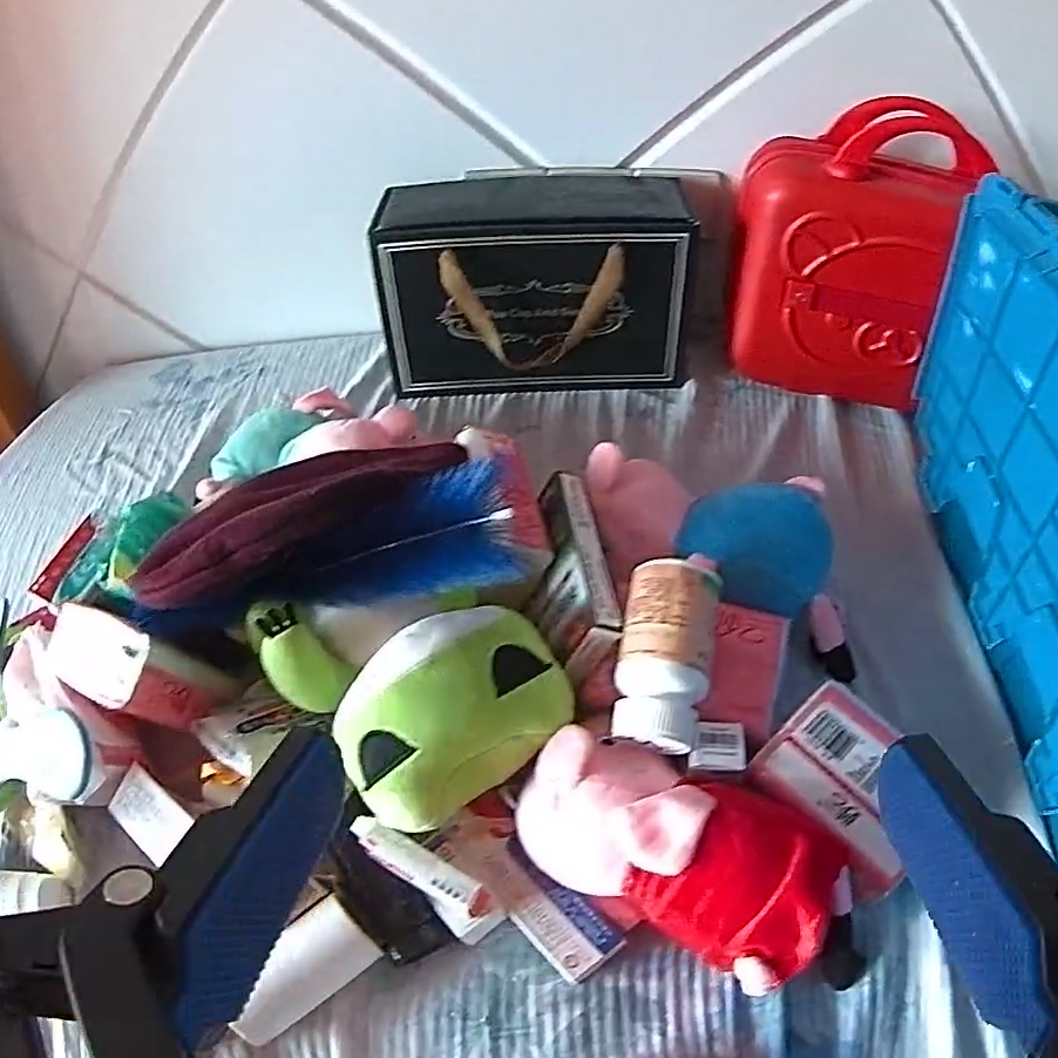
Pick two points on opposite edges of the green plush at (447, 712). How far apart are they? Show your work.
True size ≈ 10.0 cm
Endpoints: (392, 638), (501, 784)
Size in pixels = sqrt((501 - 392)^2 + (784 - 638)^2) = 182 px
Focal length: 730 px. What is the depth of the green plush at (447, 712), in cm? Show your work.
Distance = focal length * true size / size in pixels = 730 * 10.0 / 182 = 40.1 cm
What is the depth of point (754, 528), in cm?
47.3
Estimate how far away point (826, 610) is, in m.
0.482
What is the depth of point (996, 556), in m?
0.425
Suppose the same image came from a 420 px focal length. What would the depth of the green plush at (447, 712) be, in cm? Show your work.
Distance = focal length * true size / size in pixels = 420 * 10.0 / 182 = 23.1 cm
